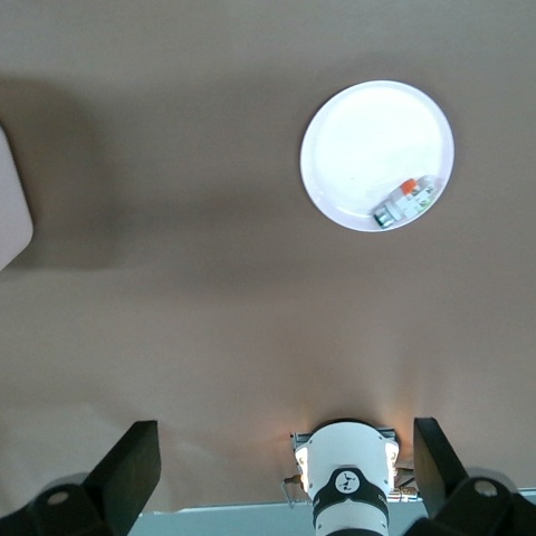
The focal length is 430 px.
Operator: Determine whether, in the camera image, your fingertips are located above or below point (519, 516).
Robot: Above
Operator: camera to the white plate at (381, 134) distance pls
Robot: 52.6 centimetres
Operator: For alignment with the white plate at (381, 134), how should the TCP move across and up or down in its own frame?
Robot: Right: 9.5 centimetres; up: 18.1 centimetres
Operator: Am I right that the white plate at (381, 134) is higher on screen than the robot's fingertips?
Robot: Yes
